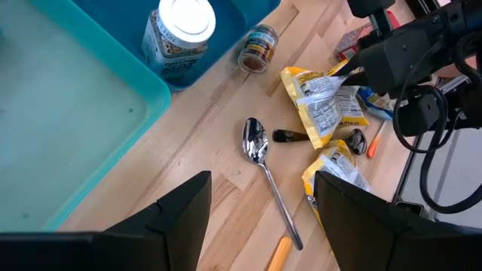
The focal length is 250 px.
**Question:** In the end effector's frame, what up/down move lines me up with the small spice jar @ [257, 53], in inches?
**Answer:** Shift 2.0 in up.

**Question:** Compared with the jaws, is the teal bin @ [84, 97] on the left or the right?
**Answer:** Looks like left.

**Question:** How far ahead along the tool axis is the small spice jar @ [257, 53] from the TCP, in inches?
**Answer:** Something like 8.8 in.

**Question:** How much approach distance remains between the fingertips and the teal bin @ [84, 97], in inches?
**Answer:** About 5.8 in.

